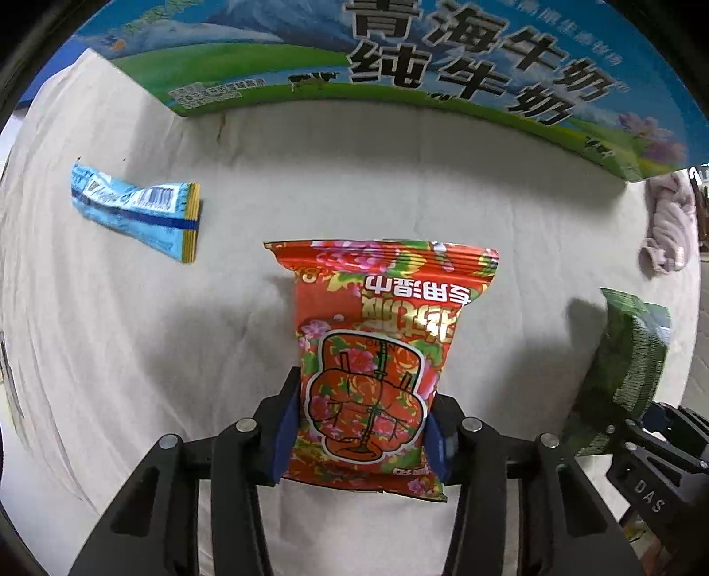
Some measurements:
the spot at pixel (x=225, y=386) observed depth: 0.122 metres.
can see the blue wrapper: YES.
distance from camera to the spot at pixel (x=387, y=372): 0.089 metres.
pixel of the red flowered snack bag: (x=377, y=346)
